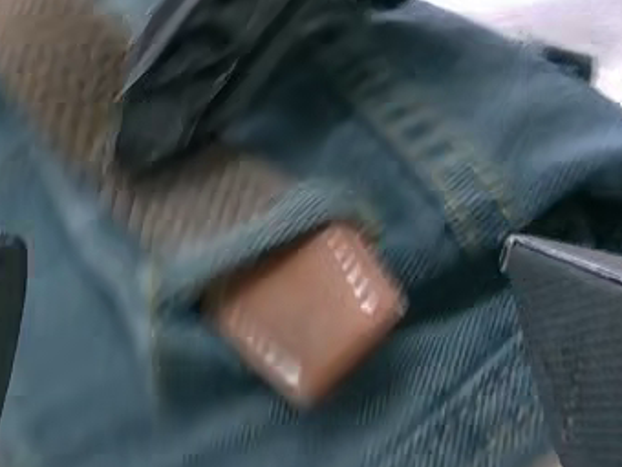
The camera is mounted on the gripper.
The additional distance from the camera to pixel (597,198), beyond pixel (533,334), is 2.8 inches.
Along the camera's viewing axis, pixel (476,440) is 6.2 inches out.
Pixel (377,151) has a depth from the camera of 7.0 inches.
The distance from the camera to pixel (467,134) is 7.0 inches.
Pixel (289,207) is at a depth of 6.3 inches.
